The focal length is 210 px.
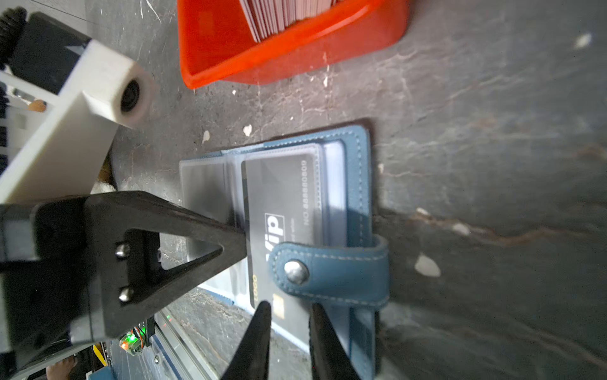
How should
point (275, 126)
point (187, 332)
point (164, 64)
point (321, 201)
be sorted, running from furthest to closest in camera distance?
point (187, 332) > point (164, 64) > point (275, 126) > point (321, 201)

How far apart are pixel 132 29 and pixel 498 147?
35.6 centimetres

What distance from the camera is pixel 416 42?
0.238 feet

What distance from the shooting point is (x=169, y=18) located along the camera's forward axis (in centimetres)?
18.9

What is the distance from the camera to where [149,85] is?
0.416 feet

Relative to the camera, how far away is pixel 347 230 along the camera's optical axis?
89mm

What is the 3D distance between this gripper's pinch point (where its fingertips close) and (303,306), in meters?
0.012

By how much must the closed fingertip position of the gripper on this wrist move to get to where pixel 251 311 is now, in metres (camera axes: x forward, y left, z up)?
(0.038, 0.023, -0.020)

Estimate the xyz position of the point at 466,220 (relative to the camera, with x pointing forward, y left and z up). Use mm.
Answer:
(68, -57, -9)

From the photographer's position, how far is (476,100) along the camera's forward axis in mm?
64

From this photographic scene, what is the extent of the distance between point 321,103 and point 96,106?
0.112 m

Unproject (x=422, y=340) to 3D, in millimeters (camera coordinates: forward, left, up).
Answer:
(80, -50, -53)

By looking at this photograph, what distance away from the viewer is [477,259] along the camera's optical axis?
67mm

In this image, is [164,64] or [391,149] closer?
[391,149]

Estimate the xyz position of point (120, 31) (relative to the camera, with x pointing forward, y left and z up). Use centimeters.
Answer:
(28.4, 22.7, 19.9)

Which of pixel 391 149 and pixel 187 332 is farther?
pixel 187 332

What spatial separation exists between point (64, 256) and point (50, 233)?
0.047 feet

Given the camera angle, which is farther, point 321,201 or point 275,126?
point 275,126

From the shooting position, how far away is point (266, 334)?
0.077 meters

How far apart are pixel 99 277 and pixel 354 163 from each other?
12.3 centimetres

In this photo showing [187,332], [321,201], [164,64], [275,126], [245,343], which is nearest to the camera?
[245,343]

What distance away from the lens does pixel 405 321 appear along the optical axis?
8.3 cm

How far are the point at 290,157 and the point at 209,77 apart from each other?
0.045 metres

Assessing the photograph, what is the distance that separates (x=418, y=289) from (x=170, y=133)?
228 millimetres

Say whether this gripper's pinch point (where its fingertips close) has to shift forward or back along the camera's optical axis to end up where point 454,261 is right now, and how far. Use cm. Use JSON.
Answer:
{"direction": "back", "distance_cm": 2.3}

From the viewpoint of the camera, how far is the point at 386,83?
80 mm

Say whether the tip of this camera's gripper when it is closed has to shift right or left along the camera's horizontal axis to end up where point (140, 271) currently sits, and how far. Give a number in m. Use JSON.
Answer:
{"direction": "left", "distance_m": 0.082}
